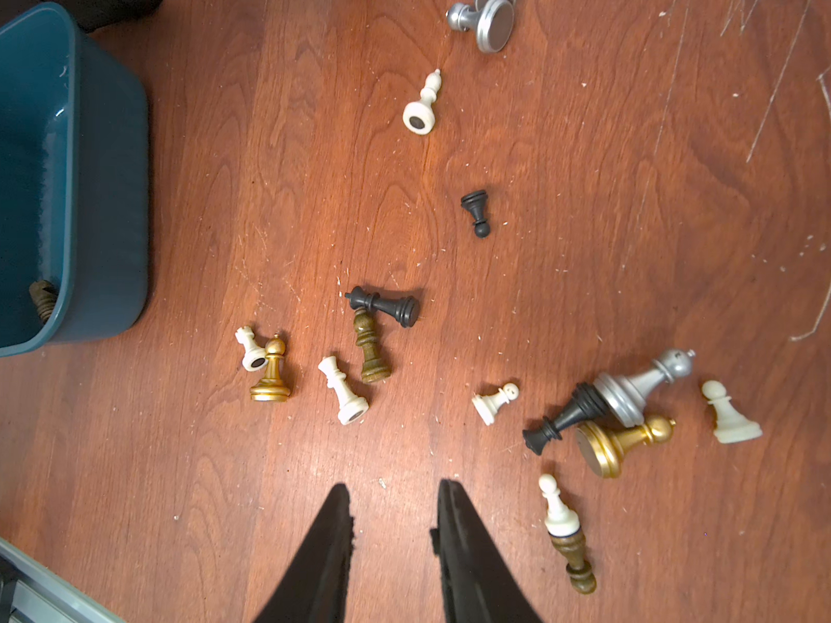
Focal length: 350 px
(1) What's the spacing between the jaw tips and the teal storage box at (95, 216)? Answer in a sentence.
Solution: I'd put it at 28.3 centimetres.
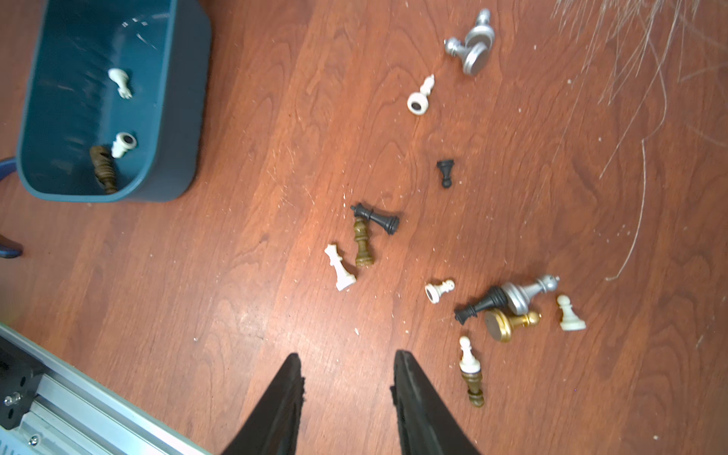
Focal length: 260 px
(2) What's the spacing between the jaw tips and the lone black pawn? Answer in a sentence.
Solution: I'd put it at 18.7 centimetres.
